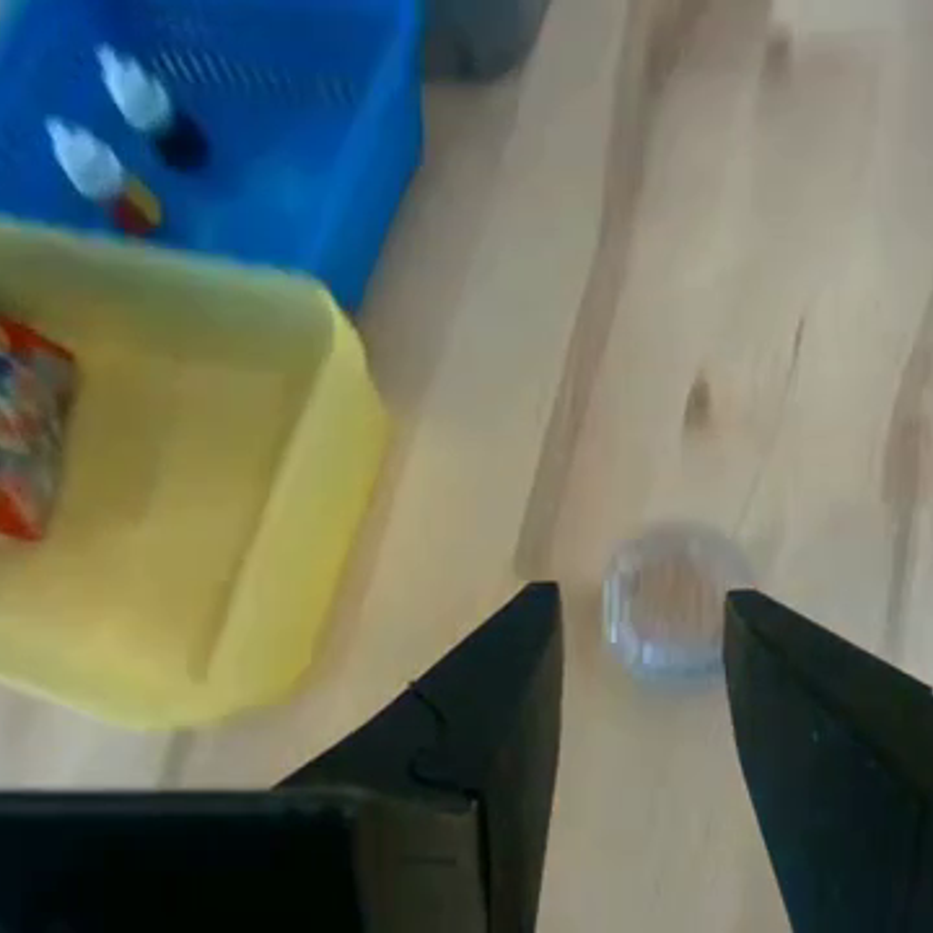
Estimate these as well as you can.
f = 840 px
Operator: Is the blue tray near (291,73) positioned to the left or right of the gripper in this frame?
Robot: left
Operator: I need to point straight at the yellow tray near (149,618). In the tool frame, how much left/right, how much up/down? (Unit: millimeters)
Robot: left: 152; down: 86
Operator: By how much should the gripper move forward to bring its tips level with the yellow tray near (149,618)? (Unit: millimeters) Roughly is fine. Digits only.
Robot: 151
